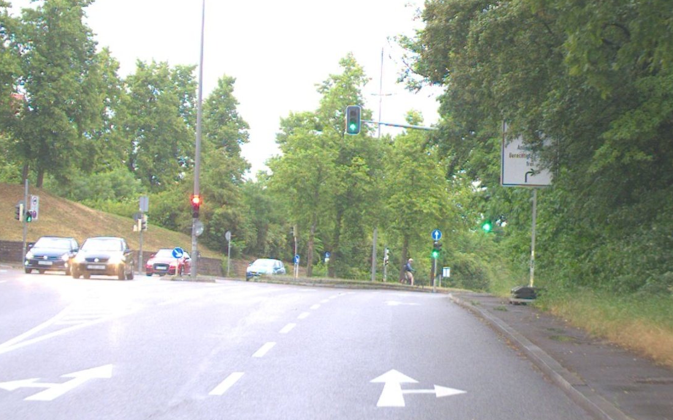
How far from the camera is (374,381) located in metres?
20.6

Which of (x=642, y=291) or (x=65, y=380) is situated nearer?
(x=65, y=380)

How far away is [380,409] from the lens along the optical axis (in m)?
17.9

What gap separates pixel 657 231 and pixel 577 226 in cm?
657

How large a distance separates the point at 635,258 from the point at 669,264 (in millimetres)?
1420

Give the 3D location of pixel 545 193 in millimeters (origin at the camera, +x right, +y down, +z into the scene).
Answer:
(5290, -419, 53148)

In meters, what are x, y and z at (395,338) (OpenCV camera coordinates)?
(0.82, 1.76, 28.90)

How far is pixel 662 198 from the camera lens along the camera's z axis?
3515 cm

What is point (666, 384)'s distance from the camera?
63.2 feet

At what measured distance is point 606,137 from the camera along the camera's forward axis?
36.8m

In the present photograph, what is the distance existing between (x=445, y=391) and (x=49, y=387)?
367cm

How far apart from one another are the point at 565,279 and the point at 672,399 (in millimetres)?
29276

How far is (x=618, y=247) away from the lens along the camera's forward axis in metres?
39.9

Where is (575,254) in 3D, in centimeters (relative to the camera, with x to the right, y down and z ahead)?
(518, 95, 4525)

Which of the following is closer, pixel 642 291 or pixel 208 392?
pixel 208 392

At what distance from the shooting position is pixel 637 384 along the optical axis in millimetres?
19318

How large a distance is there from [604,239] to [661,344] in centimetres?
1635

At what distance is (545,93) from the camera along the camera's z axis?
3132 centimetres

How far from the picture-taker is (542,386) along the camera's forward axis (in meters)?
20.6

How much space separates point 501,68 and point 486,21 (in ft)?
4.85
